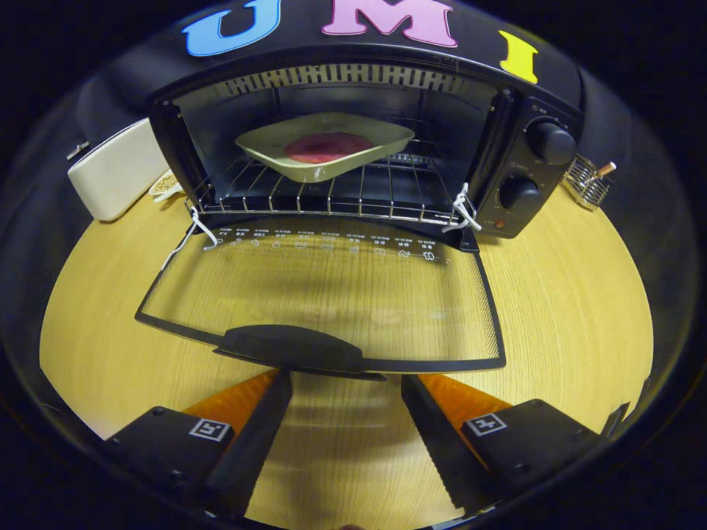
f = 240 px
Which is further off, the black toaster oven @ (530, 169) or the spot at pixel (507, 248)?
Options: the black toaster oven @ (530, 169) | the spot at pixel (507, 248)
the spot at pixel (507, 248)
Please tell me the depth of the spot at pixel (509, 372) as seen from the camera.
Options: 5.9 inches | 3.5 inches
5.9 inches
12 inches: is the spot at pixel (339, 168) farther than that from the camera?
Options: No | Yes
No
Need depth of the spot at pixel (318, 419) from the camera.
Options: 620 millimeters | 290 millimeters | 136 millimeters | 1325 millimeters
136 millimeters
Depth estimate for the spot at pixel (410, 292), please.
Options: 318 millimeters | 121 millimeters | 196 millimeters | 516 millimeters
196 millimeters
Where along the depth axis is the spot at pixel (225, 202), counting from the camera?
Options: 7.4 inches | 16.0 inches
7.4 inches
